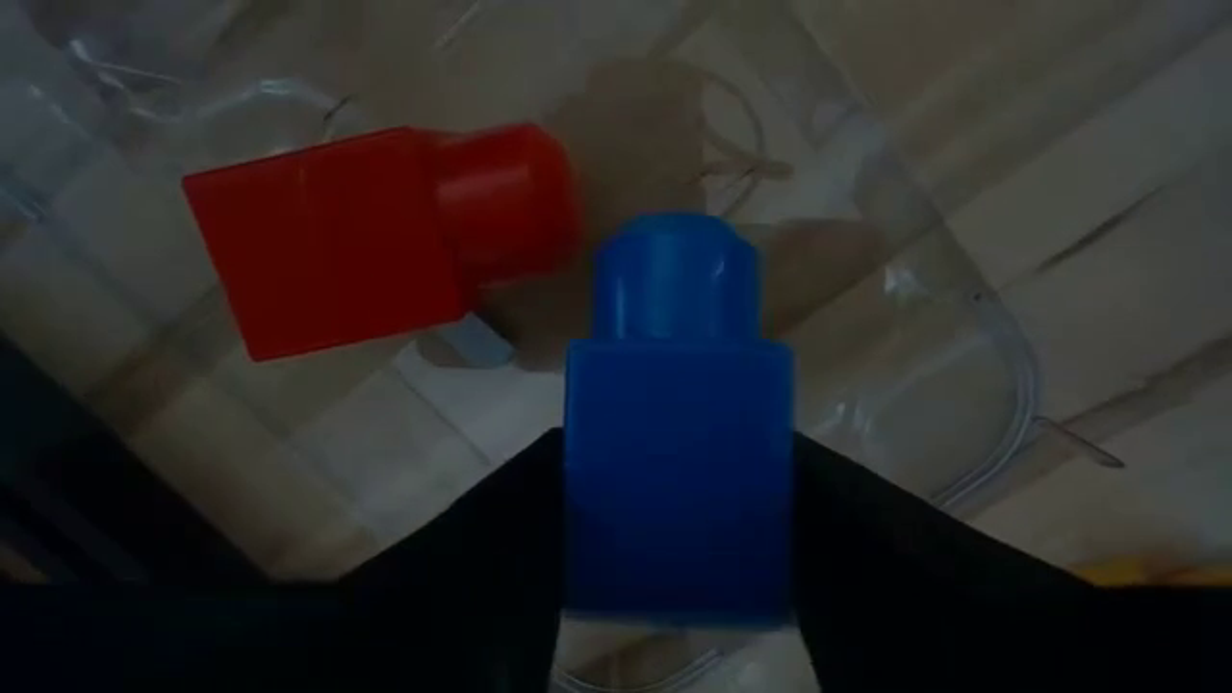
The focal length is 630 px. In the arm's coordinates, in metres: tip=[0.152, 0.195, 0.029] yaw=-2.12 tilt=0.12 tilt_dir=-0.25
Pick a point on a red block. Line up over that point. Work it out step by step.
Red block: at (366, 230)
Going straight down, the gripper lands at: (678, 460)
Gap right in the picture ≈ -0.051 m
Gap up in the picture ≈ 0.040 m
Picture right, in the arm's axes = (cos(yaw), sin(yaw)) = (cos(-2.12), sin(-2.12)) = (-0.522, -0.853)
Picture up, in the arm's axes = (-sin(yaw), cos(yaw)) = (0.853, -0.522)
Move = gap right * picture right + gap up * picture up = -0.051 * (-0.522, -0.853) + 0.040 * (0.853, -0.522) = (0.061, 0.023) m
New position = tip + move = (0.152, 0.195) + (0.061, 0.023) = (0.213, 0.218) m
Distance to move = sqrt(0.061^2 + 0.023^2) = 0.065 m
Lined up before the move (within 0.02 m)? 0.065 >= 0.02, so no
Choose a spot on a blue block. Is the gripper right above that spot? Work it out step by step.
Blue block: at (672, 443)
Going straight down, the gripper lands at: (678, 460)
Gap right in the picture ≈ -0.002 m
Gap up in the picture ≈ 0.011 m
Picture right, in the arm's axes = (cos(yaw), sin(yaw)) = (cos(-2.12), sin(-2.12)) = (-0.522, -0.853)
Picture up, in the arm's axes = (-sin(yaw), cos(yaw)) = (0.853, -0.522)
Move = gap right * picture right + gap up * picture up = -0.002 * (-0.522, -0.853) + 0.011 * (0.853, -0.522) = (0.010, -0.004) m
New position = tip + move = (0.152, 0.195) + (0.010, -0.004) = (0.162, 0.191) m
Distance to move = sqrt(0.010^2 + (-0.004)^2) = 0.011 m
Lined up (within 0.02 m)? 0.011 < 0.02, so yes
